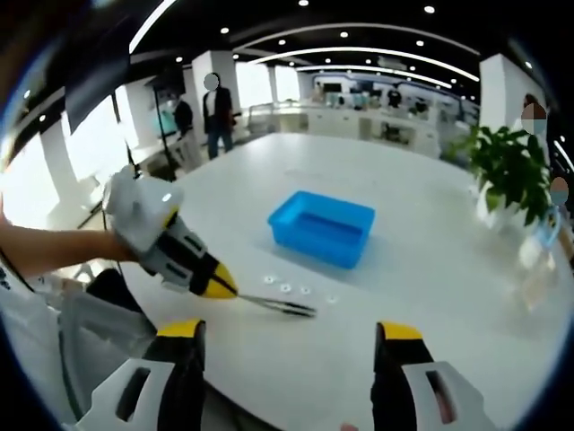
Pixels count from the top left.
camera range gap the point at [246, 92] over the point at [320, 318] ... 3.067 meters
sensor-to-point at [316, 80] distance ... 3.675 meters
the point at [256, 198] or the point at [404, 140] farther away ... the point at [404, 140]
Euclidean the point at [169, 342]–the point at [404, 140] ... 4.079 meters
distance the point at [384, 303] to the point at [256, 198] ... 0.396 meters
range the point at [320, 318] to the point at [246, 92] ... 4.500 meters
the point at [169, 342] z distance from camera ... 0.092 meters
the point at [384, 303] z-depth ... 0.249 meters
